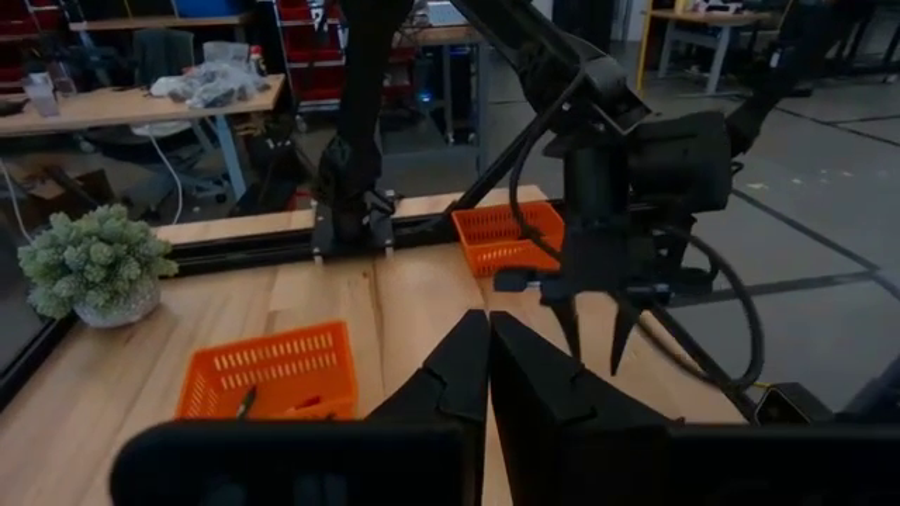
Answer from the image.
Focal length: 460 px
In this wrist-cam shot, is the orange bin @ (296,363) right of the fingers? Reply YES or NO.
NO.
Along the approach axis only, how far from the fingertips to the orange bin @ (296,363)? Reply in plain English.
In the gripper's forward direction, the gap from the tips to the orange bin @ (296,363) measures 323 mm.
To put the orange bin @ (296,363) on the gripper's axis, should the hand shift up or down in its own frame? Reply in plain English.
In gripper coordinates, the vertical direction toward the orange bin @ (296,363) is down.
